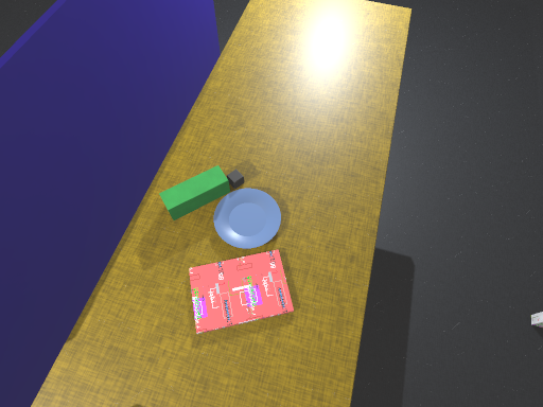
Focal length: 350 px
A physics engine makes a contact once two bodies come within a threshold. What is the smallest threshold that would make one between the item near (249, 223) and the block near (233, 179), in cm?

1.3

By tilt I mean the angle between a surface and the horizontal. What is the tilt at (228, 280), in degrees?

0

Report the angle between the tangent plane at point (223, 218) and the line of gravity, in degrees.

70

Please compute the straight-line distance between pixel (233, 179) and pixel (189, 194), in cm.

12.5

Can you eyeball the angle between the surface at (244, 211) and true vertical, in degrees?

90

